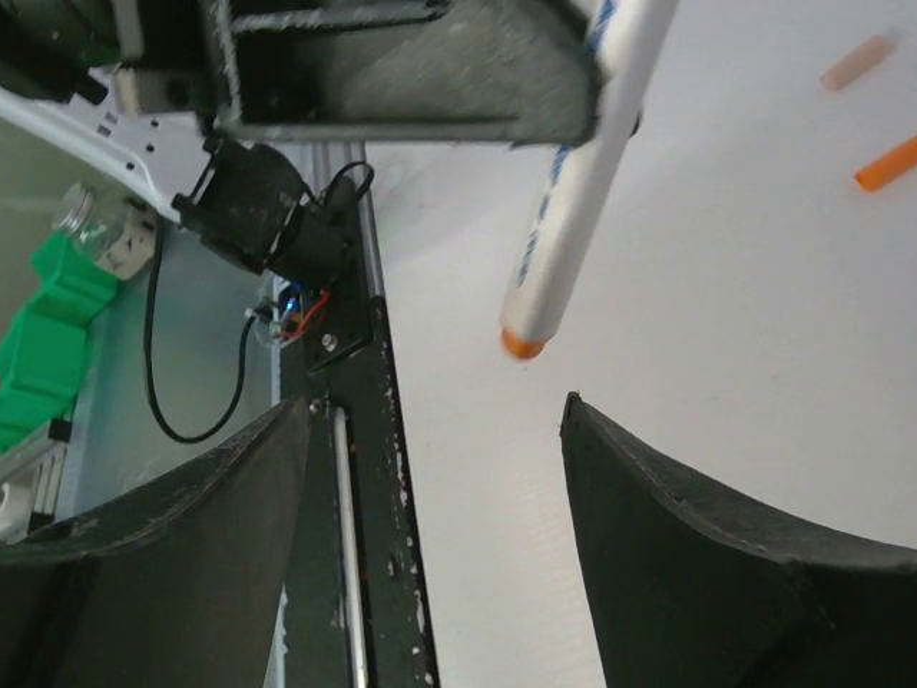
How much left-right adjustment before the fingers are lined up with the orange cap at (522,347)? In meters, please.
Right 0.019 meters
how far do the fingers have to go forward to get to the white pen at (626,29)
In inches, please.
0.8 inches
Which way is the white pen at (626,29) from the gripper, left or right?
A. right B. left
A
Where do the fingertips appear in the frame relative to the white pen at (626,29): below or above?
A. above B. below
B
